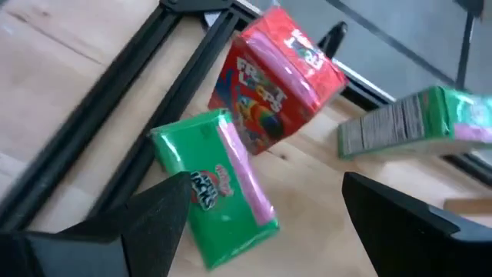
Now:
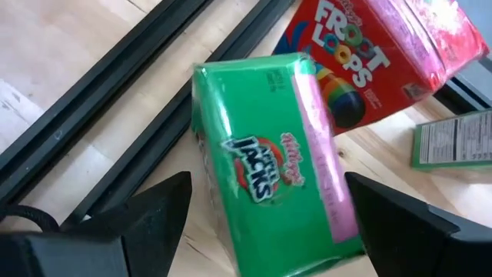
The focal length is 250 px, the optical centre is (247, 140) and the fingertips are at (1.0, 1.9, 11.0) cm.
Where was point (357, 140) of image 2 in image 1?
[294, 144]
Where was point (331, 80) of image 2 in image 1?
[258, 107]
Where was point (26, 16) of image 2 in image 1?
out of view
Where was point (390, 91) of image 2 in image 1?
[293, 114]
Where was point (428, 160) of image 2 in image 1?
[349, 151]
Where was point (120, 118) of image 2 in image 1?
[95, 158]
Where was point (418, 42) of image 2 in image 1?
[300, 84]
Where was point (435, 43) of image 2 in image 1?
[311, 83]
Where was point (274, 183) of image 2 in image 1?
[215, 196]
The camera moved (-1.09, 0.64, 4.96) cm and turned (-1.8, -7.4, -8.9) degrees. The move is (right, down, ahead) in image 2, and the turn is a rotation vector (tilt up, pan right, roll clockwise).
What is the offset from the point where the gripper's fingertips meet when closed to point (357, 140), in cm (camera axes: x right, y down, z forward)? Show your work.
In image 1: (294, 144)
Lens distortion: small
Corrected for the turn = (294, 144) rotated by (1.8, 7.4, 8.9) degrees = (328, 146)
Parallax in x = 328 - 357 = -29 px
Pixels from centre = 328 - 247 = 81 px
Depth = (focal length * move right - pixels from centre * move ahead) / parallax = (250 * (-1.09) - 81 * 4.96) / (-29) = (-272.5 - 401.76) / (-29) = -674.26 / (-29) = 23.3 cm
Right of the camera = (x - centre x) * depth / focal length = (357 - 247) * 23.3 / 250 = 10.3 cm
Down from the camera = (y - centre y) * depth / focal length = (140 - 140) * 23.3 / 250 = 0.0 cm
From the fingertips = (right, down, depth) - fingertips = (10.3, 0.0, 23.3) - (1.0, 1.9, 11.0) = (9.3, -1.9, 12.3) cm
Would the fingertips close on that exact spot? no
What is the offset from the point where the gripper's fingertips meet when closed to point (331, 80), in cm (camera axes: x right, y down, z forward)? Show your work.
In image 1: (258, 107)
Lens distortion: small
Corrected for the turn = (258, 107) rotated by (1.8, 7.4, 8.9) degrees = (296, 103)
Parallax in x = 296 - 331 = -35 px
Pixels from centre = 296 - 247 = 49 px
Depth = (focal length * move right - pixels from centre * move ahead) / parallax = (250 * (-1.09) - 49 * 4.96) / (-35) = (-272.5 - 243.04) / (-35) = -515.54 / (-35) = 14.7 cm
Right of the camera = (x - centre x) * depth / focal length = (331 - 247) * 14.7 / 250 = 4.9 cm
Down from the camera = (y - centre y) * depth / focal length = (80 - 140) * 14.7 / 250 = -3.5 cm
From the fingertips = (right, down, depth) - fingertips = (4.9, -3.5, 14.7) - (1.0, 1.9, 11.0) = (3.9, -5.4, 3.7) cm
Would the fingertips close on that exact spot? no
